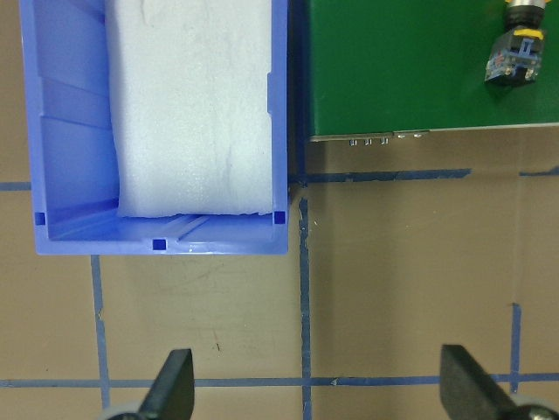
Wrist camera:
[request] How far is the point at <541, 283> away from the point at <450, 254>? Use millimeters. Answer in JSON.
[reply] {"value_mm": 109}
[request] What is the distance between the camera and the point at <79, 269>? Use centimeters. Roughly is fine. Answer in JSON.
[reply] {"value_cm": 47}
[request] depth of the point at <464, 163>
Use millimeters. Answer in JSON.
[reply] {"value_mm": 442}
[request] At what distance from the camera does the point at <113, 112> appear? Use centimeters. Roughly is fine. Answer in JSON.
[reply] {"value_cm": 41}
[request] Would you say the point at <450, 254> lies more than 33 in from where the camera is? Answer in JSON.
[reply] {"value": false}
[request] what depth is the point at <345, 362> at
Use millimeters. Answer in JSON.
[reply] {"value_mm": 471}
